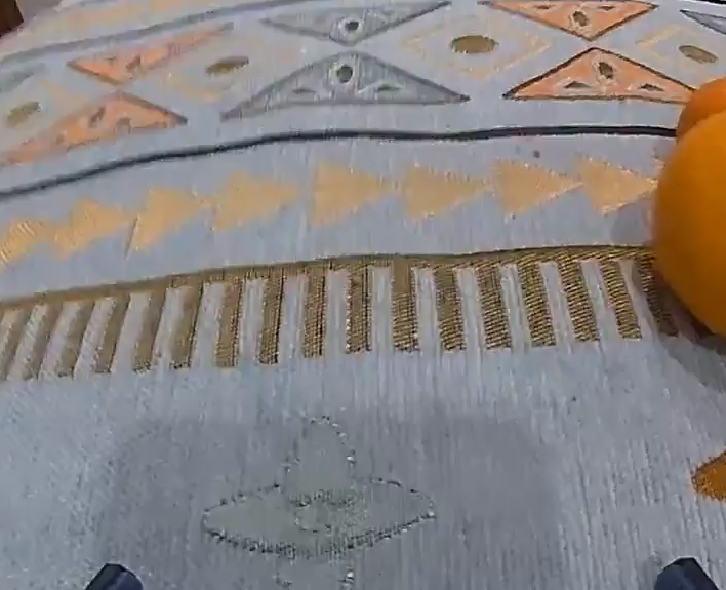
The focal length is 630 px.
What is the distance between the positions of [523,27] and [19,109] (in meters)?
0.234

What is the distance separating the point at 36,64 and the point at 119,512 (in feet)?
0.939

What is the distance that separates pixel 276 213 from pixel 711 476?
0.133m

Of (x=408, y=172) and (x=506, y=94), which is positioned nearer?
(x=408, y=172)

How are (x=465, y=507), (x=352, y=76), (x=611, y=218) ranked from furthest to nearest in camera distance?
(x=352, y=76), (x=611, y=218), (x=465, y=507)

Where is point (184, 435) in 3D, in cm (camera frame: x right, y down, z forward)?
(-4.0, 3.0, 13.3)

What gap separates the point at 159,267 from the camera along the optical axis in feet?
0.561

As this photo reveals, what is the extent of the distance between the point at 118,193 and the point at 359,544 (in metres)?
0.144

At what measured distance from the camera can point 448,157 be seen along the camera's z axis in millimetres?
194

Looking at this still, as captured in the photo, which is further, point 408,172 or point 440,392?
point 408,172

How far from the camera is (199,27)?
0.293 meters

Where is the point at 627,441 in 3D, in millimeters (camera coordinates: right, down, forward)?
(55, 30, 122)

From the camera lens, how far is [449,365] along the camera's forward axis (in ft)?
0.457

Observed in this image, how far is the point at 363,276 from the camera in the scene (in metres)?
0.160

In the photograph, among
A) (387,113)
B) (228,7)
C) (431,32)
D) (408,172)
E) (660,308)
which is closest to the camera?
(660,308)

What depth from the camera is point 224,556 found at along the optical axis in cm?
11.3

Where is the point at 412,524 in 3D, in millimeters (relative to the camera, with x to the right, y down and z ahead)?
(9, 43, 115)

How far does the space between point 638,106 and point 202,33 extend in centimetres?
20.2

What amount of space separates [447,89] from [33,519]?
191 mm

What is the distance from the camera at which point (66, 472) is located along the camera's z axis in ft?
0.423

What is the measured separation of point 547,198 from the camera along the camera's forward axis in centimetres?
17.7

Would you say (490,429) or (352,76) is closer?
(490,429)

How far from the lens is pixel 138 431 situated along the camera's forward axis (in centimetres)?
13.5
